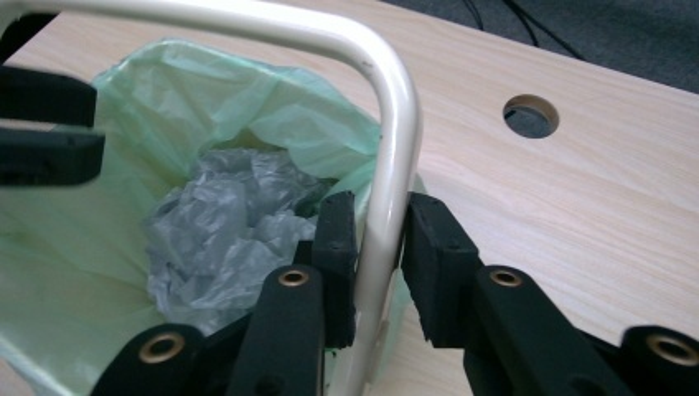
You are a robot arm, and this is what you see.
Compare the depth of the spot at pixel x=75, y=320 and the spot at pixel x=630, y=30; which is closer to the camera?
the spot at pixel x=75, y=320
Compare the depth of the spot at pixel x=465, y=20 and the spot at pixel x=467, y=284; which is closer to the camera?
the spot at pixel x=467, y=284
Compare the depth of the spot at pixel x=145, y=340 and the spot at pixel x=180, y=99; which is closer to the camera?
the spot at pixel x=145, y=340
From the spot at pixel x=467, y=284, how far is the spot at pixel x=180, y=99? (in cm)
19 centimeters
Estimate the camera's range to the spot at pixel x=272, y=284. (in cm)
7 centimeters
